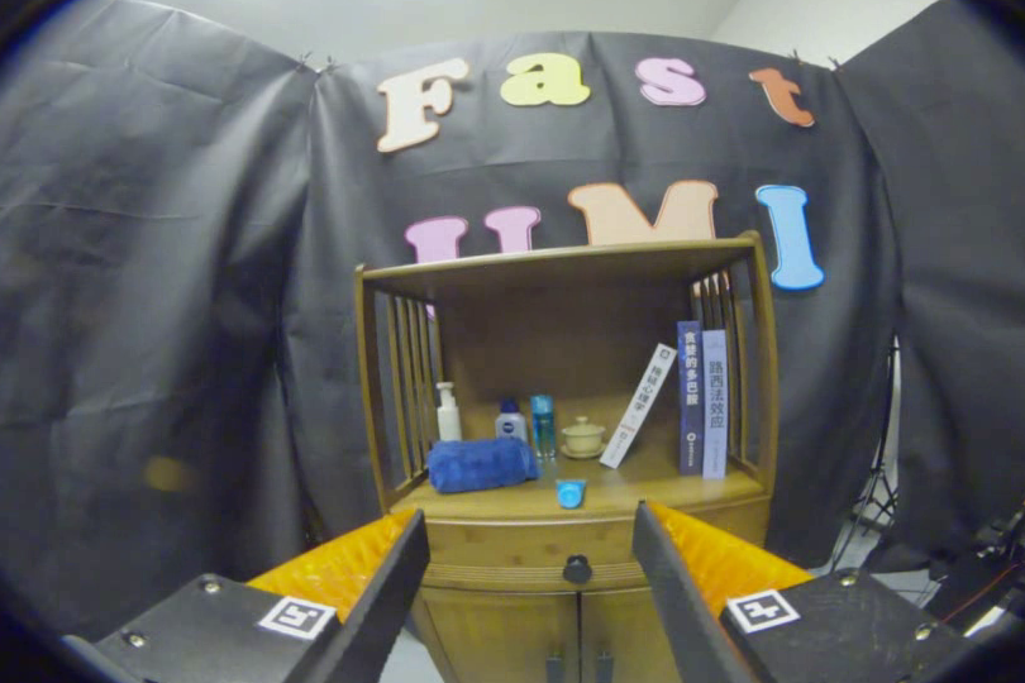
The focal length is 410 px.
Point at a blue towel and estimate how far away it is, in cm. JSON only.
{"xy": [494, 462], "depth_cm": 63.4}
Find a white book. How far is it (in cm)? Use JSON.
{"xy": [662, 358], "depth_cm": 65.9}
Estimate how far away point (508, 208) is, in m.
0.899
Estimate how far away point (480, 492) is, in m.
0.622
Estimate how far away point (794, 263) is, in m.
0.855
